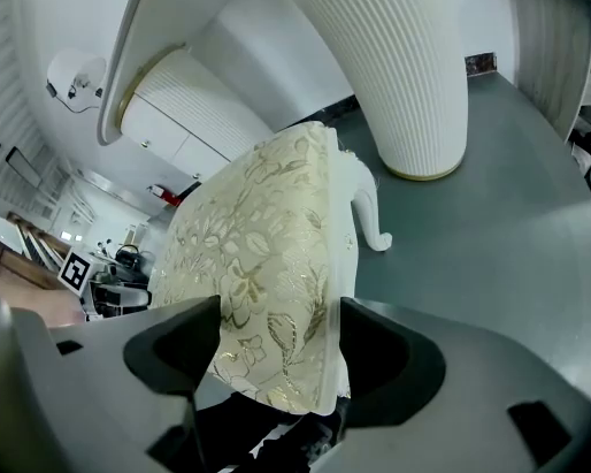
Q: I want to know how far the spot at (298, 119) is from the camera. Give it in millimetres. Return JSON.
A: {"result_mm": 825}
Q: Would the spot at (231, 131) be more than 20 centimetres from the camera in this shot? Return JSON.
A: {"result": true}
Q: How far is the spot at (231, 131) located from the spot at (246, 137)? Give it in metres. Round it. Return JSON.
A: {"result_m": 0.06}
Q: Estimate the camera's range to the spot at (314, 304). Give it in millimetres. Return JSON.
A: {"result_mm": 85}
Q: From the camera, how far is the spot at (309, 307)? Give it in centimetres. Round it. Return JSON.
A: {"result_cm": 8}
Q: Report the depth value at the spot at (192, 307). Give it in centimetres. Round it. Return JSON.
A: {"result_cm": 6}
